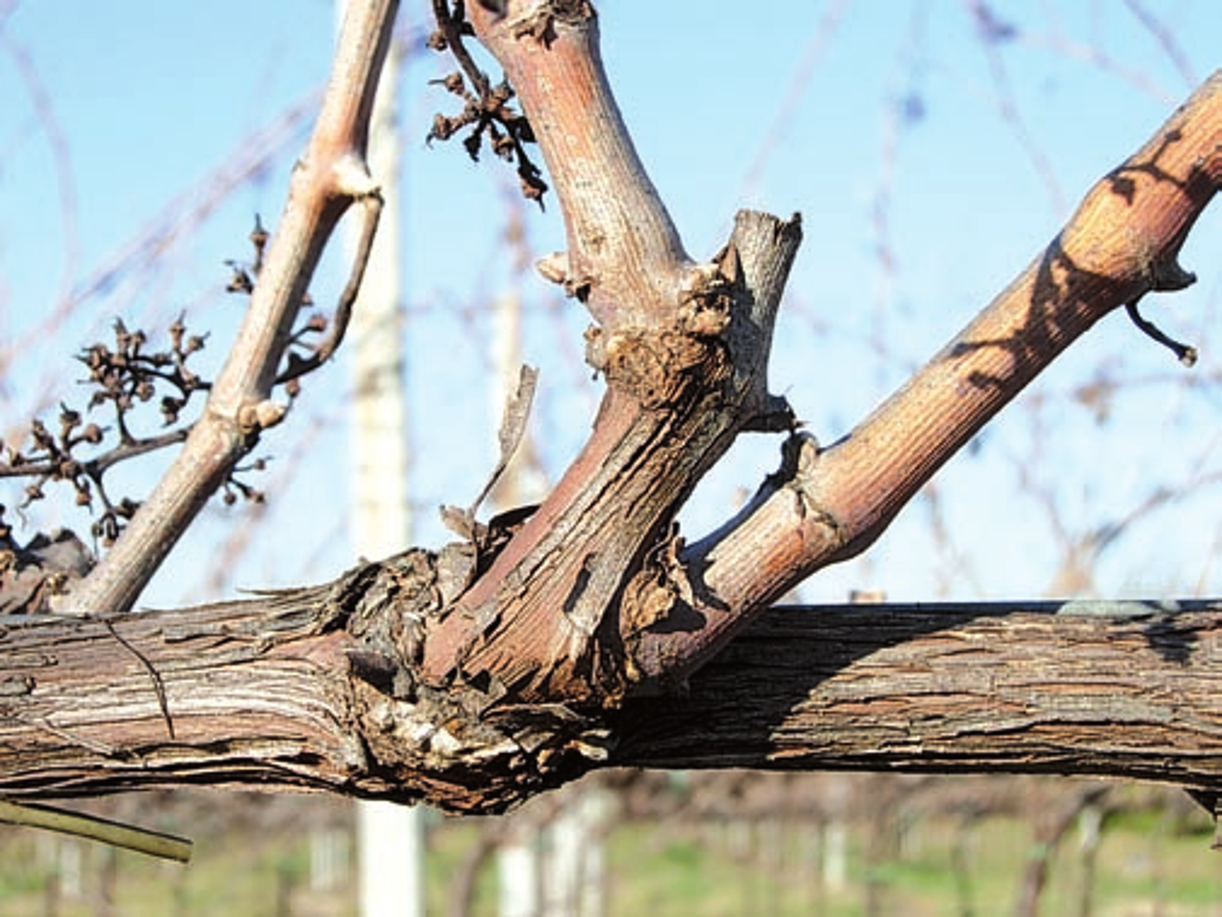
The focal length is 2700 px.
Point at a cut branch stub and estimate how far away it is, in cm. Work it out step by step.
Position in the image: (627, 489)
Endpoints: (506, 688), (787, 223)
Span in the image = √((787 - 506)² + (688 - 223)²) = 543 px
True span ≈ 8.9 cm
Depth = focal length · true span / span in the image = 2700 · 8.9 / 543 = 44.3 cm
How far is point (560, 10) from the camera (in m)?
0.448
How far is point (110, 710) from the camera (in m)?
0.475
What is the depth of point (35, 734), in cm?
47.9
